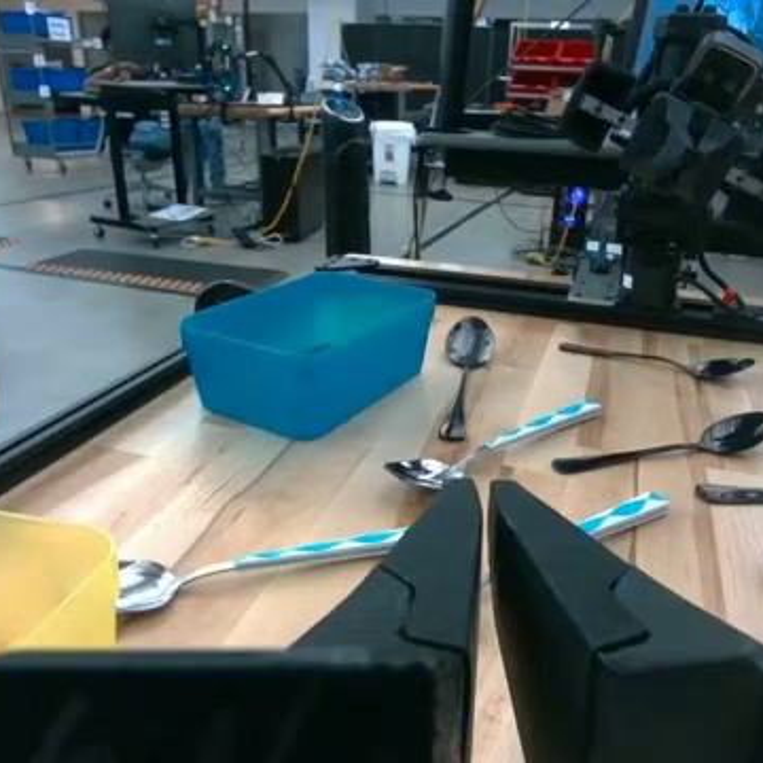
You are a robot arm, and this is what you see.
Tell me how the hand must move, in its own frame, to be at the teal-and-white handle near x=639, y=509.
In the end effector's own frame, reaching the teal-and-white handle near x=639, y=509 takes a move of 11.3 cm to the right, 14.4 cm down and 24.8 cm forward.

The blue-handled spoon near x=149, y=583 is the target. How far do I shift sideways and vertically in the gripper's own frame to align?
The in-plane displacement from the gripper axis to the blue-handled spoon near x=149, y=583 amounts to 13.9 cm to the left and 14.1 cm down.

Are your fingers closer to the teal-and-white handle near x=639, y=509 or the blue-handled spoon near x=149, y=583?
The hand is nearer to either the teal-and-white handle near x=639, y=509 or the blue-handled spoon near x=149, y=583, and that one is the blue-handled spoon.

